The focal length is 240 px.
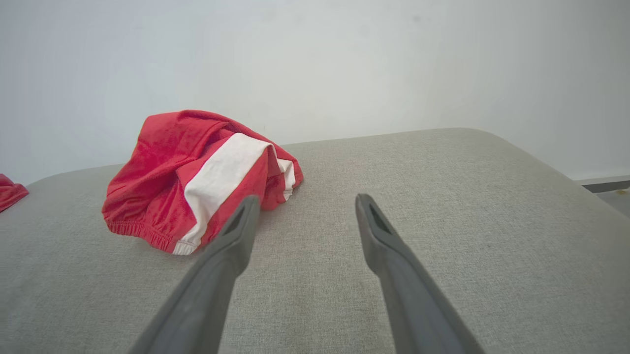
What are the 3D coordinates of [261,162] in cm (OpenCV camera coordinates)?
(-5.1, -3.2, 22.6)

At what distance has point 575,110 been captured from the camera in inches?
23.06

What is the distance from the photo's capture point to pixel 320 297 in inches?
8.11

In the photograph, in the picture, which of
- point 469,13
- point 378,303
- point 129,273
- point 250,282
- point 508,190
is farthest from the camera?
point 469,13

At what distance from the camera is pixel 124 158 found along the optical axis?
691mm

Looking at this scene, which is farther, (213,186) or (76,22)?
(76,22)

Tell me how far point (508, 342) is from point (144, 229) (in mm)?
321

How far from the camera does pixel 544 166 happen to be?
342 mm

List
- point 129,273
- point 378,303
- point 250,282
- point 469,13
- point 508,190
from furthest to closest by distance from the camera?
point 469,13
point 508,190
point 129,273
point 250,282
point 378,303

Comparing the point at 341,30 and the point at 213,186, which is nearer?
the point at 213,186

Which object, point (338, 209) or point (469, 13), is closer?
point (338, 209)

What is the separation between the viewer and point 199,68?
22.44 inches

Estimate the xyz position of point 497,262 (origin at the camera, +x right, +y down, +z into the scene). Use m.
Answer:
(0.165, 0.060, 0.213)

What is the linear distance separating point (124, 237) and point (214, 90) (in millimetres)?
440

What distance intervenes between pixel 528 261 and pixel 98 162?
99.2 cm

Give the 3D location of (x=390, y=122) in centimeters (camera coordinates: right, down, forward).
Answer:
(19.4, -19.2, 62.3)

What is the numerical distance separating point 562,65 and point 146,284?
35.79 inches

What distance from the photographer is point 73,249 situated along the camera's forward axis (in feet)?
0.921

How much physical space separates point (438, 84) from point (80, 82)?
0.904 m

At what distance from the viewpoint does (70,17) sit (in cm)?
51.5

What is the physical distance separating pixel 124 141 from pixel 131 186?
0.588 metres

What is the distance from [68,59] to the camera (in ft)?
1.838

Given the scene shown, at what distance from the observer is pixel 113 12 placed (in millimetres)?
512
